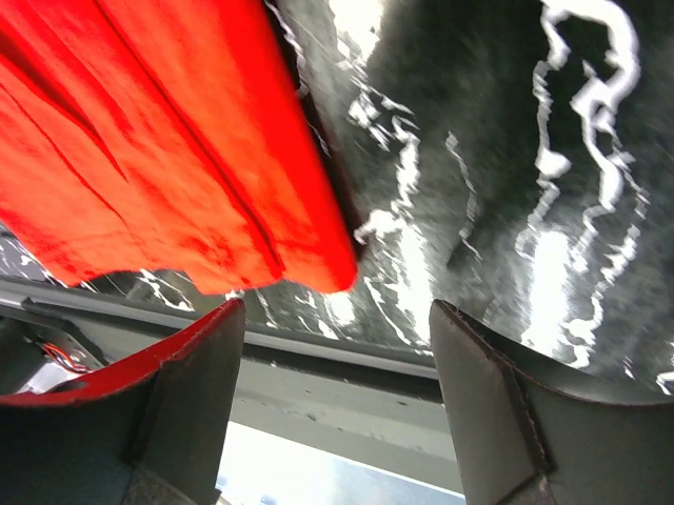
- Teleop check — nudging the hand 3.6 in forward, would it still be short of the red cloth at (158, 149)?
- no
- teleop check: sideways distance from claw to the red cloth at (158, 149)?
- left: 2.5 in
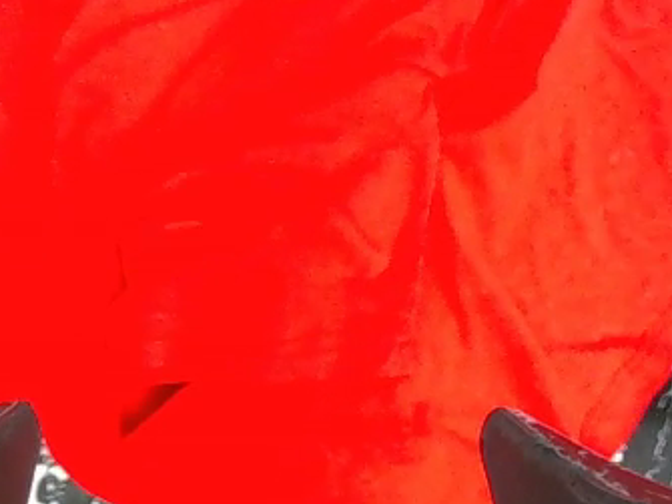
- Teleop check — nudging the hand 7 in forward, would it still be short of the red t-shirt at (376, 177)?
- yes
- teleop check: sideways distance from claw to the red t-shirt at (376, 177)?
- right: 2.1 in
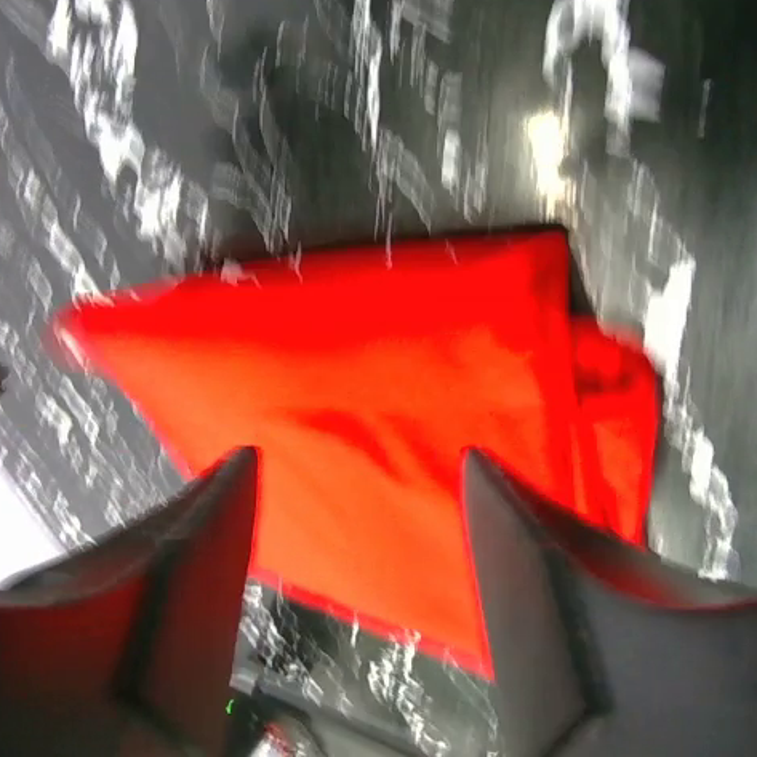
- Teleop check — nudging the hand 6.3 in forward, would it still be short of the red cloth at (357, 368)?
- no
